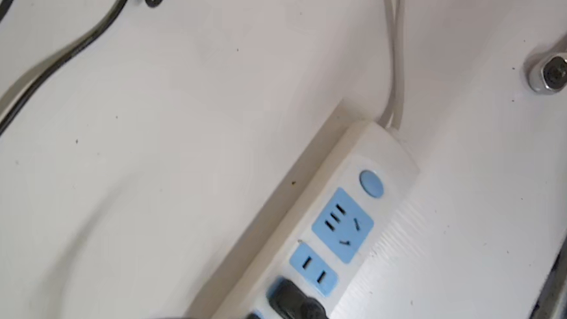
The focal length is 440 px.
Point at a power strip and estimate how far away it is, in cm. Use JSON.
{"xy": [315, 252], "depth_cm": 27.0}
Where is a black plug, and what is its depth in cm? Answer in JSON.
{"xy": [302, 312], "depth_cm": 23.7}
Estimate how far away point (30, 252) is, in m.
0.253
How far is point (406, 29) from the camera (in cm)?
35.1
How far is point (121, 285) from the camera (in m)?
0.264
